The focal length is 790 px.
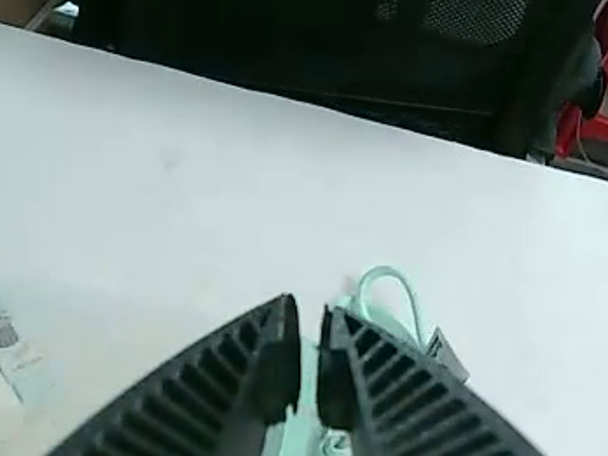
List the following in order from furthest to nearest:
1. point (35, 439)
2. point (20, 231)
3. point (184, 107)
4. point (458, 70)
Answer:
point (458, 70), point (184, 107), point (20, 231), point (35, 439)

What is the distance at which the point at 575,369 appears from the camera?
14.95 inches

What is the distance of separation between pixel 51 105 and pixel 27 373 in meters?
0.192

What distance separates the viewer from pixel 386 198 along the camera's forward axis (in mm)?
456

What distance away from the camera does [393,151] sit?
0.492m

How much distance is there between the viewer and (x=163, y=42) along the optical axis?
0.705 metres

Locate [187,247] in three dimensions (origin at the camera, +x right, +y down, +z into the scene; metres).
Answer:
(-0.058, 0.009, 0.397)

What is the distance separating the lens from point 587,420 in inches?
14.05

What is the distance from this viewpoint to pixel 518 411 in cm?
35.3

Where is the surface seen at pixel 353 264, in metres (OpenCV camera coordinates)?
(0.026, 0.019, 0.408)

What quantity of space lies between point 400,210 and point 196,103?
144 millimetres

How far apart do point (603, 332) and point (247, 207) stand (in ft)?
0.650

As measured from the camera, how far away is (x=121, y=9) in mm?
694

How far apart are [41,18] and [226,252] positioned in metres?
1.097

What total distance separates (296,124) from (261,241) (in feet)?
0.364

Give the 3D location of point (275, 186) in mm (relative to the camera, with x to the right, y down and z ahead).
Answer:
(-16, -24, 445)

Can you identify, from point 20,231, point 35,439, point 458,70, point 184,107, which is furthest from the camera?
point 458,70

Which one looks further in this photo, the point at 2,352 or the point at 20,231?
the point at 20,231

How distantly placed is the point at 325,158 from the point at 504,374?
0.564 ft

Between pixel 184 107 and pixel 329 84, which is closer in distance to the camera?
pixel 184 107

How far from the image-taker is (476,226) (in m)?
0.450

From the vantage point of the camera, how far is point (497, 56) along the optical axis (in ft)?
2.074
